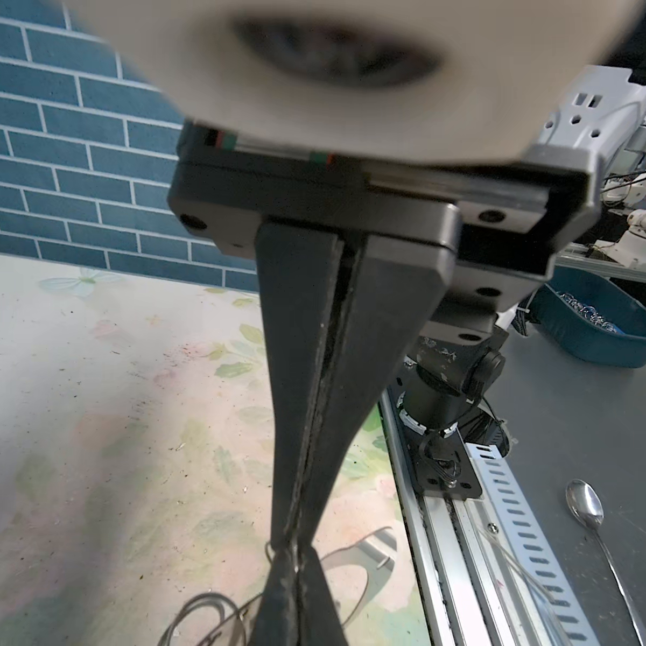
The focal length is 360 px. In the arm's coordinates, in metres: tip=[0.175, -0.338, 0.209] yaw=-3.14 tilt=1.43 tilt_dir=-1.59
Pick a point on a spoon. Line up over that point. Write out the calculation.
Spoon: pixel (581, 499)
Where the gripper would land: (295, 551)
Gap right in the picture ≈ 0.324 m
Gap up in the picture ≈ 0.171 m
Picture right, in the arm's axes = (cos(yaw), sin(yaw)) = (cos(-3.14), sin(-3.14)) = (-1.000, -0.002)
Picture up, in the arm's axes = (-sin(yaw), cos(yaw)) = (0.002, -1.000)
Move = gap right × picture right + gap up × picture up = 0.324 × (-1.000, -0.002) + 0.171 × (0.002, -1.000) = (-0.324, -0.172) m
New position = tip + move = (0.175, -0.338) + (-0.324, -0.172) = (-0.149, -0.510) m
Length of the move = √((-0.324)² + (-0.172)²) = 0.367 m
Already lined up (within 0.02 m)? 0.367 ≥ 0.02, so no
